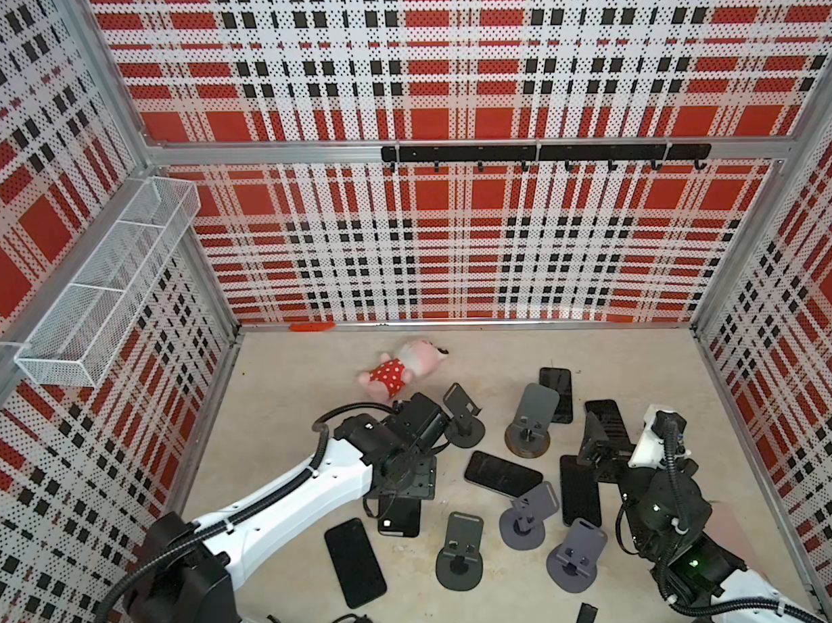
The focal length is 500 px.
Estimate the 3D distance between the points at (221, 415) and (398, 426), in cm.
60.8
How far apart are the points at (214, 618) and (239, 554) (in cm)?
5.4
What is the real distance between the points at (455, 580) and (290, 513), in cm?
45.7
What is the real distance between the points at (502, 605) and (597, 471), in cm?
29.6
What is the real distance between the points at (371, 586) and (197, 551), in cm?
44.9
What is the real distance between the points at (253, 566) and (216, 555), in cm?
4.8
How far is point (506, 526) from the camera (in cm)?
90.7
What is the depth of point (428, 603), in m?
0.826
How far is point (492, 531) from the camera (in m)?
0.904
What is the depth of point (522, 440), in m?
1.014
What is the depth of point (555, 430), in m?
1.026
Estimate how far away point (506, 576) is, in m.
0.854
